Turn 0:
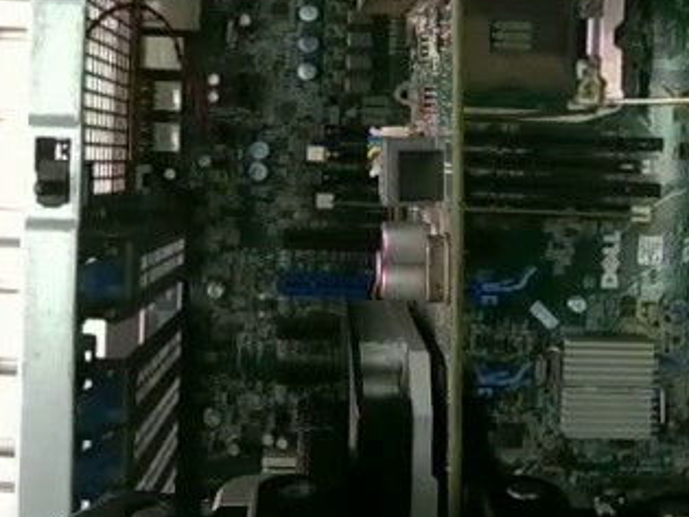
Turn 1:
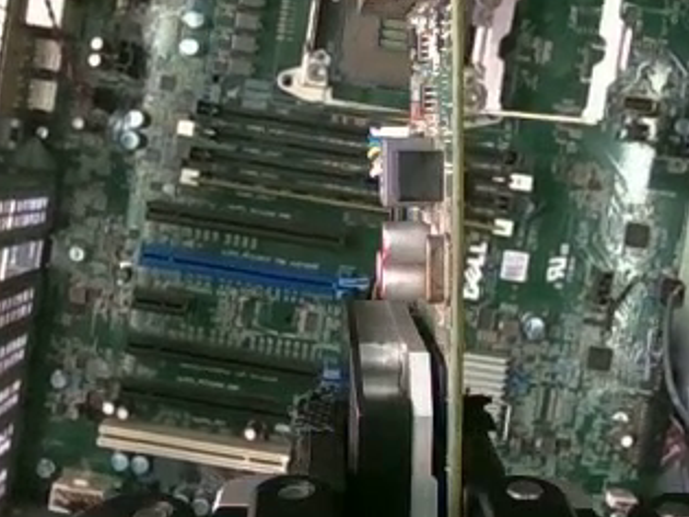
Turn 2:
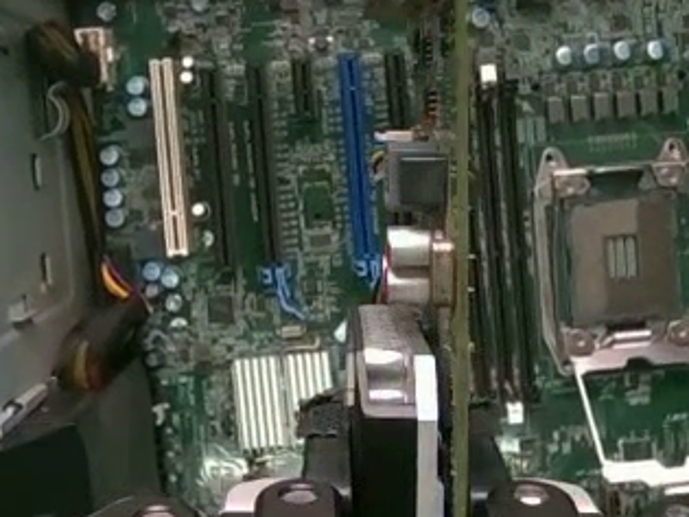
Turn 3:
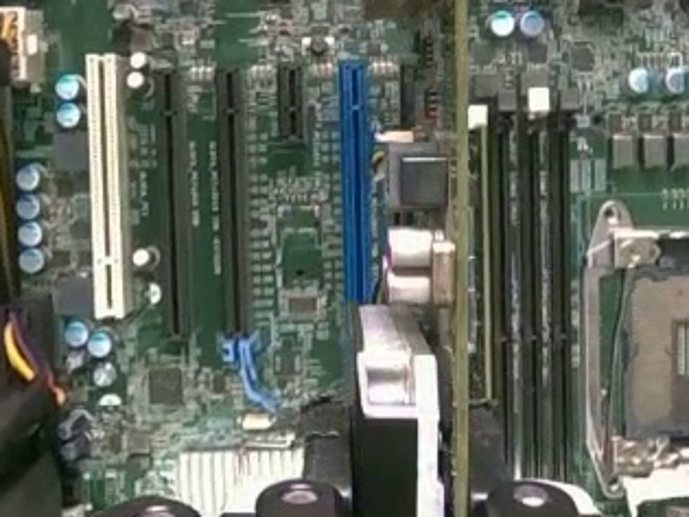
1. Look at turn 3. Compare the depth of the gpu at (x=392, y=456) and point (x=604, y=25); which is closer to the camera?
The gpu at (x=392, y=456)
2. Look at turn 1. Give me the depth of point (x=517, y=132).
38.9 cm
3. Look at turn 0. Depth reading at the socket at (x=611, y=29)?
37.2 cm
